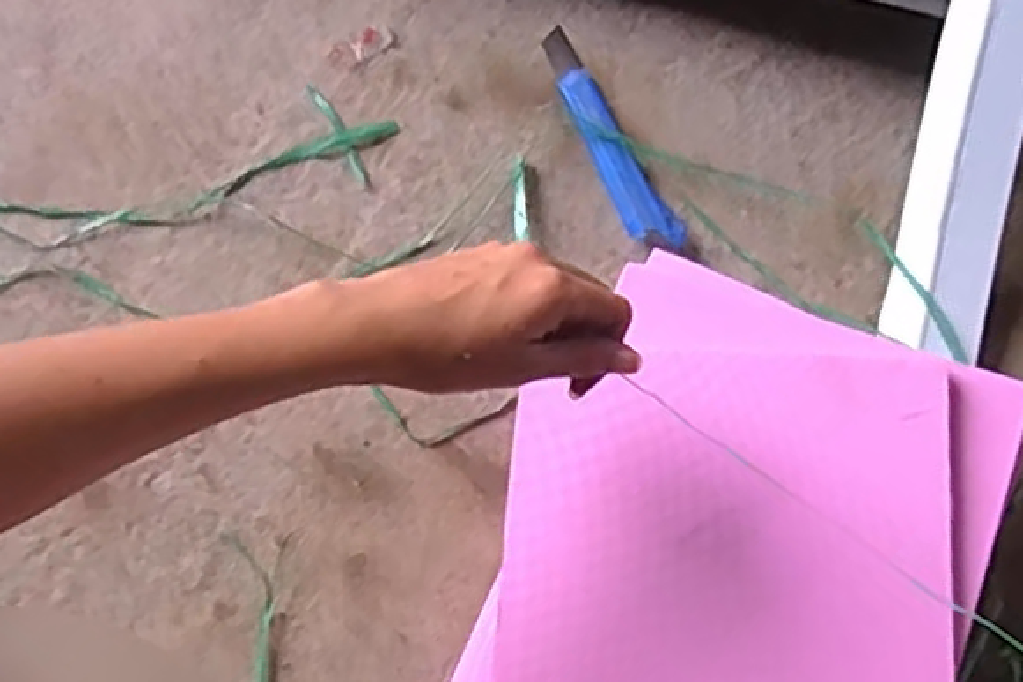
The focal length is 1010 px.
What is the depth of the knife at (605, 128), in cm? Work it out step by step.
Opposite edges: (545, 35), (682, 256)
Actual span across the line of sight ≈ 16.3 cm
Apparent span = √((682 − 545)² + (256 − 35)²) = 260 px
Depth = focal length × actual span / apparent span = 1010 × 16.3 / 260 = 63.3 cm
